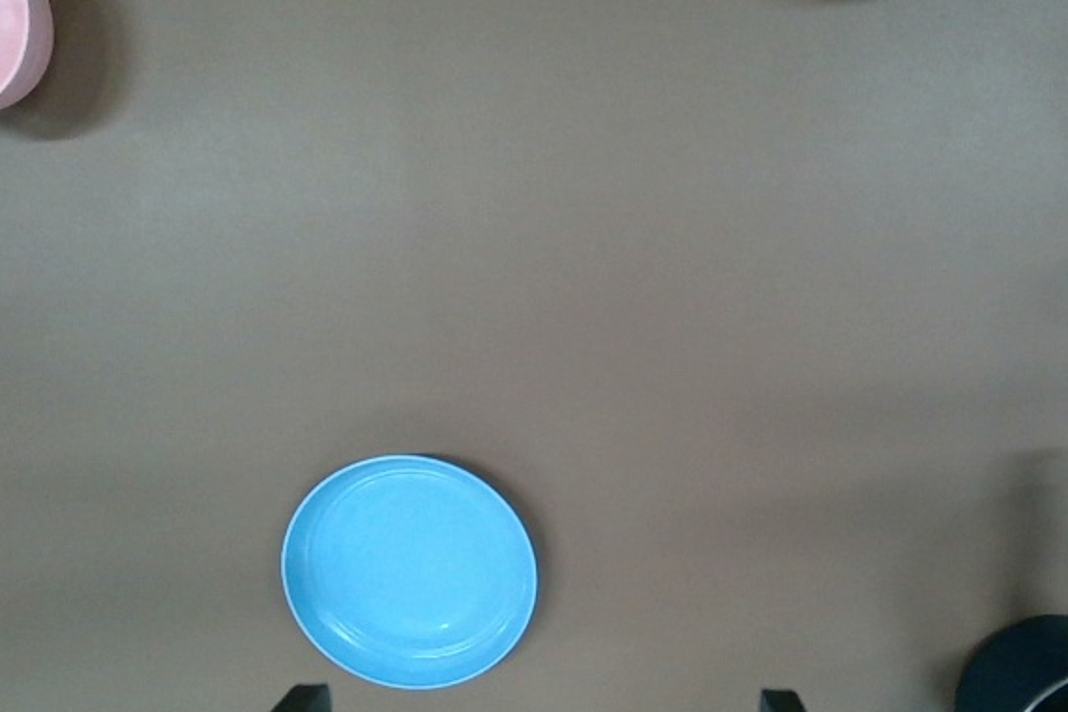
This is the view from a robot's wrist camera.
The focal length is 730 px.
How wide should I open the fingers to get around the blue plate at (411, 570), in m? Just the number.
0.201
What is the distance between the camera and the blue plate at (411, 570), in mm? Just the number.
583
